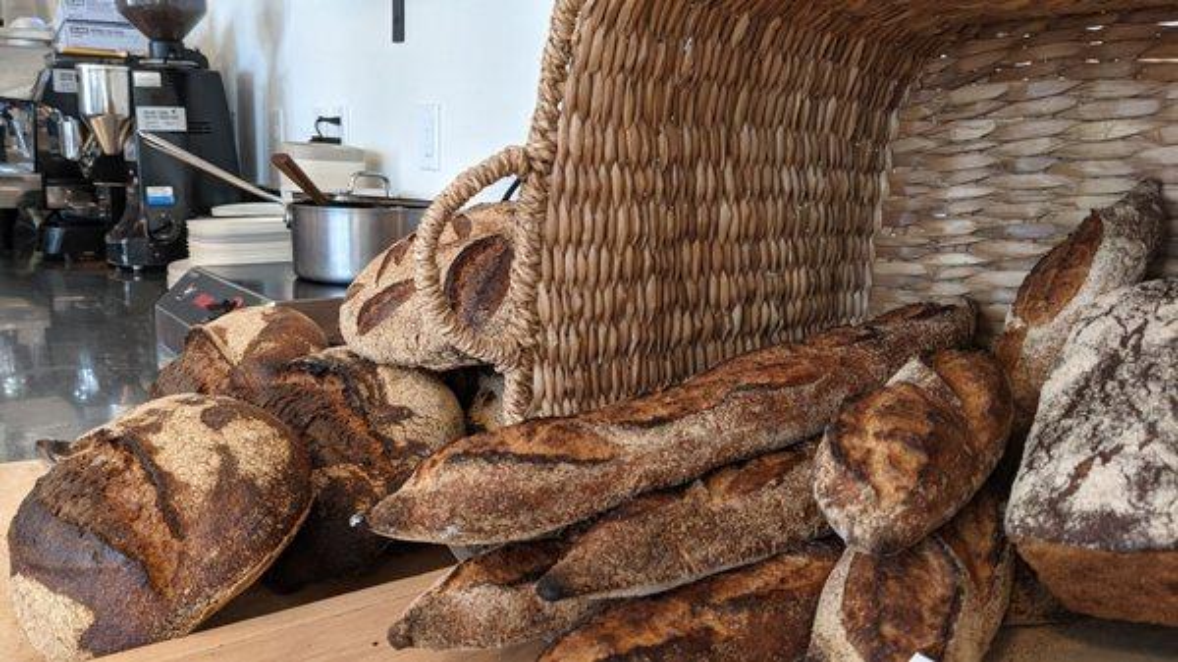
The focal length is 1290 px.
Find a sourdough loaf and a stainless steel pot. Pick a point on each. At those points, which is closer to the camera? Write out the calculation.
Sourdough loaf: pixel (654, 435), depth: about 89.1 cm
Stainless steel pot: pixel (348, 234), depth: about 186.8 cm
Compare the depths: 89.1 < 186.8
Answer: sourdough loaf
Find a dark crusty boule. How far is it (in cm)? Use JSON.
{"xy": [354, 450], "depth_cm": 110.7}
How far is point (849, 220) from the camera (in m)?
1.287
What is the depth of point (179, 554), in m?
0.945
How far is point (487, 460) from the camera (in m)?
0.864
